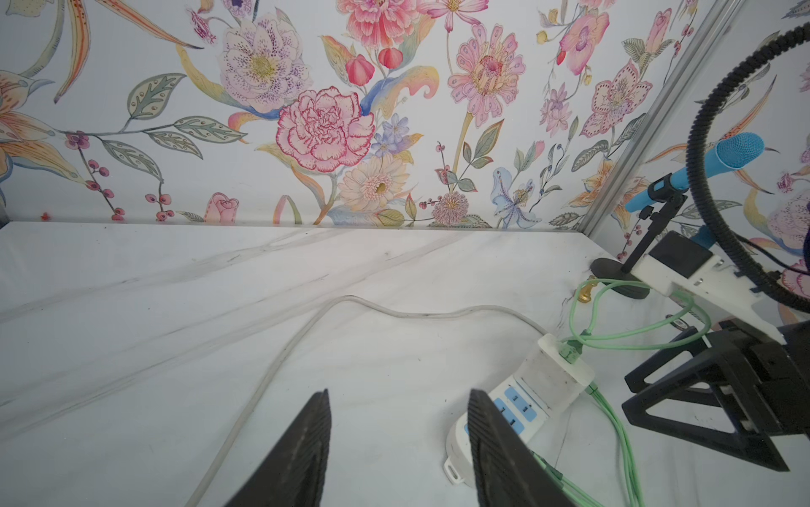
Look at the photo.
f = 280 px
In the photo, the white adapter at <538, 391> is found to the right of the gripper.
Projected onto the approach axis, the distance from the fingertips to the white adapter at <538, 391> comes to 0.140 m.
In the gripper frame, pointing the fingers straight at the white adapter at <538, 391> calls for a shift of 0.145 m to the right and 0.174 m down.
